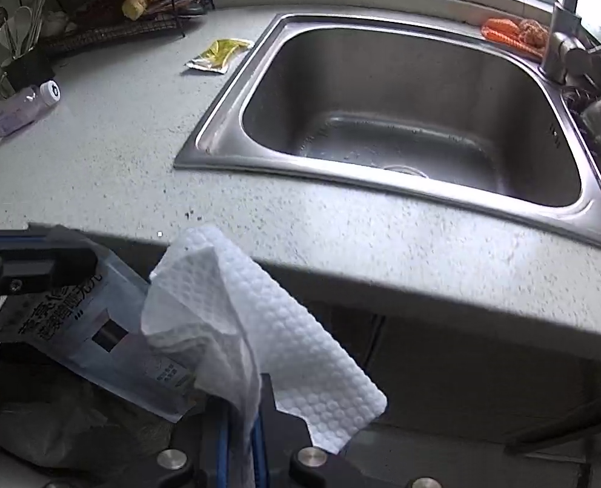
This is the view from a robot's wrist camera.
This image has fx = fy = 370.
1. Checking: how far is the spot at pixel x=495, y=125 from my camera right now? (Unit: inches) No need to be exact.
That's 22 in.
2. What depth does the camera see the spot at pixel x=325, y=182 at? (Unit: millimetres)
The depth is 312 mm.
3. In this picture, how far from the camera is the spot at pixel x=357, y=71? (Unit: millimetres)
Approximately 593 mm.
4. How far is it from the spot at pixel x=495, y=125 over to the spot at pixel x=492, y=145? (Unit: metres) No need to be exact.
Just about 0.04 m.
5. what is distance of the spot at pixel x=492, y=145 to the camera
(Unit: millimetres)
585 mm from the camera.
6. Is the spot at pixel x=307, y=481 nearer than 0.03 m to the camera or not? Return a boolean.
False
